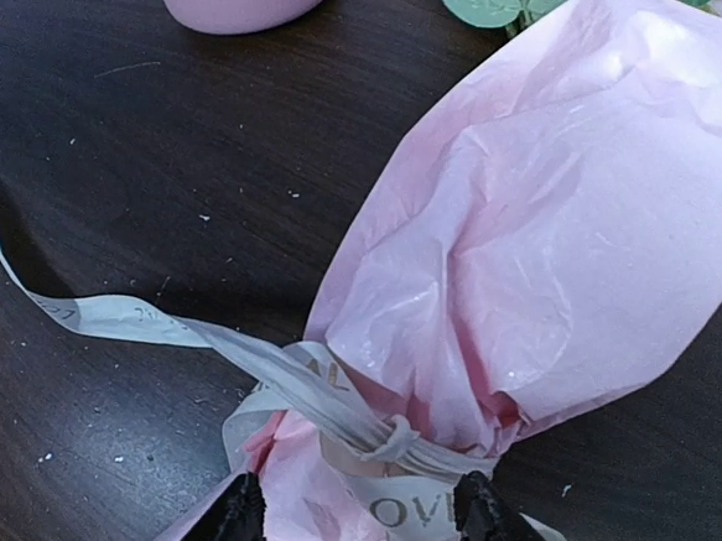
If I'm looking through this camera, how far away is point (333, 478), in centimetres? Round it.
12 centimetres
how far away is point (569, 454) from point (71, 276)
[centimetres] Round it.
27 centimetres
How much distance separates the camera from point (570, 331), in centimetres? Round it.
11 centimetres
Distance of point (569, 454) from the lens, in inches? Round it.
7 inches
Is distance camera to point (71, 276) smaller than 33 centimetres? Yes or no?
yes
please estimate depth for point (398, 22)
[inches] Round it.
9 inches
